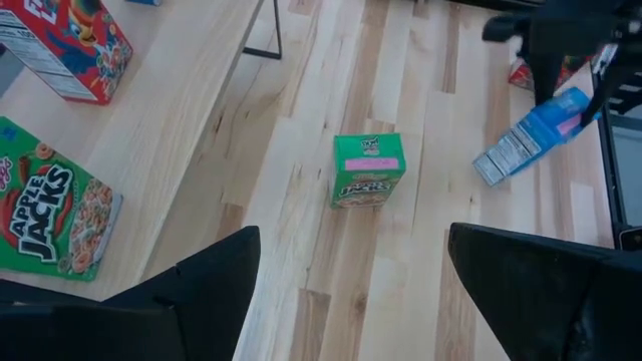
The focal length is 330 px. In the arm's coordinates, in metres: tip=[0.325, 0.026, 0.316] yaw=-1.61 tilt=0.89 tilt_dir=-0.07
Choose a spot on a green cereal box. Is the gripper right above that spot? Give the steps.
Green cereal box: pixel (58, 207)
Spot straight below the gripper: (322, 338)
Error right in the image ≈ -0.178 m
Error up in the image ≈ 0.052 m
Image right, in the arm's axes = (cos(yaw), sin(yaw)) = (cos(-1.61), sin(-1.61)) = (-0.039, -0.999)
Image up, in the arm's axes = (-sin(yaw), cos(yaw)) = (0.999, -0.039)
Move = error right * image right + error up * image up = -0.178 * (-0.039, -0.999) + 0.052 * (0.999, -0.039) = (0.059, 0.176) m
Goal = tip + move = (0.325, 0.026) + (0.059, 0.176) = (0.384, 0.202) m
Distance to move = sqrt(0.059^2 + 0.176^2) = 0.186 m
Lined up (within 0.02 m)? 0.186 >= 0.02, so no
